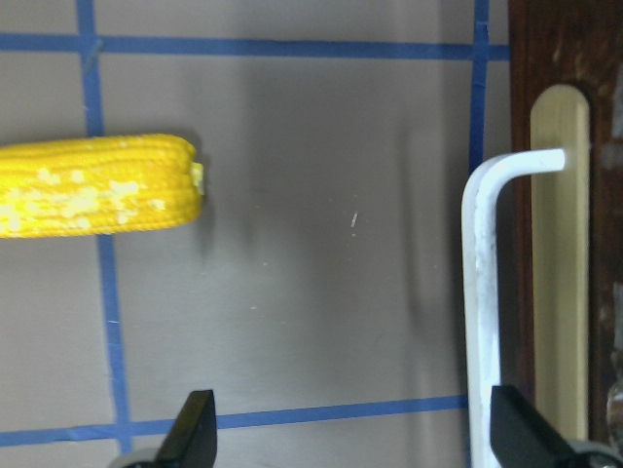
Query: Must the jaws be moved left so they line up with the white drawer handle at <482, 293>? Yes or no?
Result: no
